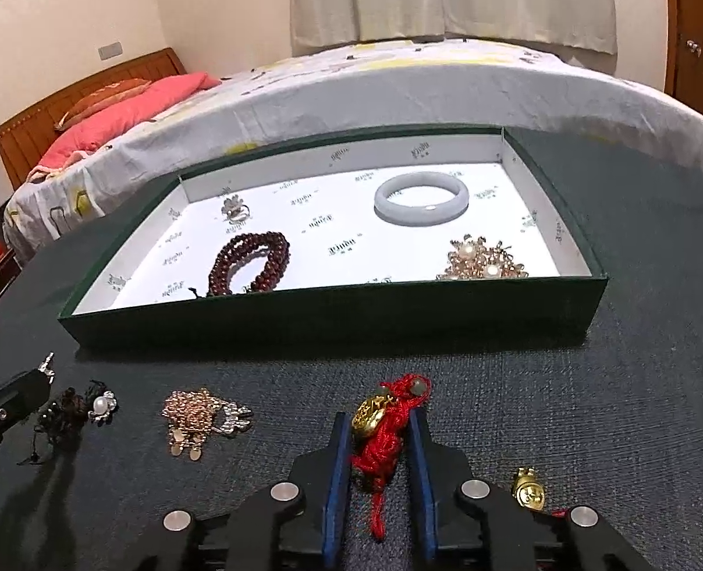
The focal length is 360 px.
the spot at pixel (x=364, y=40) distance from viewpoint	1.503 m
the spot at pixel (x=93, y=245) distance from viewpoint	0.358 m
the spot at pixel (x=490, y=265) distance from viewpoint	0.173 m
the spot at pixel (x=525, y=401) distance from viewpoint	0.126 m
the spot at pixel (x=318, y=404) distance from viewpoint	0.145 m
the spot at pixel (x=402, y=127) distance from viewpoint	0.470 m
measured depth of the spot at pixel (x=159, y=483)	0.126 m
